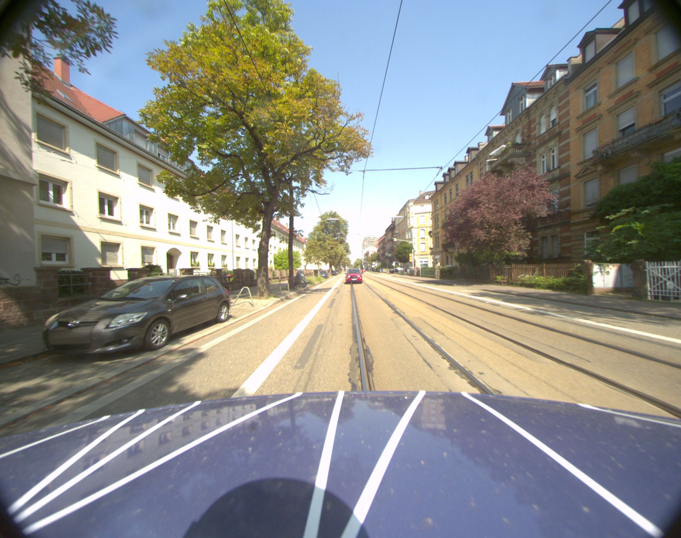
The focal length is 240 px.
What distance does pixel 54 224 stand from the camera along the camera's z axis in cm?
1209

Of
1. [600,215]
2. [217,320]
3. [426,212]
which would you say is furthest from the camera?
[426,212]

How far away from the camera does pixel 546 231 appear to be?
68.6ft

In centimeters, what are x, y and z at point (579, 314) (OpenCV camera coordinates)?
(721, 129, 724)

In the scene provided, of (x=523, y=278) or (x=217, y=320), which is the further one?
(x=523, y=278)

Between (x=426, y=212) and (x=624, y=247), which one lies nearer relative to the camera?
(x=624, y=247)

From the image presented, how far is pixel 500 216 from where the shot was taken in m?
16.6

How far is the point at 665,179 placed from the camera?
11567mm

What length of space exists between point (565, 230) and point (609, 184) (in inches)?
163

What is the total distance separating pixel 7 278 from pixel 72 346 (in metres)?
4.78

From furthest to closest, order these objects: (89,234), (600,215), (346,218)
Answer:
(346,218)
(600,215)
(89,234)

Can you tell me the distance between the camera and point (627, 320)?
6.50m

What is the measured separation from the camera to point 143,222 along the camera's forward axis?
17.5 metres

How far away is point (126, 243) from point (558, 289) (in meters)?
26.2

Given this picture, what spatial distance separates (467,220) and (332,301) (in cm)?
1354

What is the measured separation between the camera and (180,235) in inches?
827

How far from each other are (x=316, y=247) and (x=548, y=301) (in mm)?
24703

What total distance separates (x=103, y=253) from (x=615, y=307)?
2483cm

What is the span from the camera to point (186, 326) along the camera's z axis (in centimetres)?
592

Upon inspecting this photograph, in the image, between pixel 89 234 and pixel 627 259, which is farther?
pixel 89 234

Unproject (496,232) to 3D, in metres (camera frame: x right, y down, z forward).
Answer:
(10.90, -2.78, 16.79)

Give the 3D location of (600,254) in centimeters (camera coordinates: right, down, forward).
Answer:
(1363, -92, 1260)

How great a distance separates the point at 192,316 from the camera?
599 cm
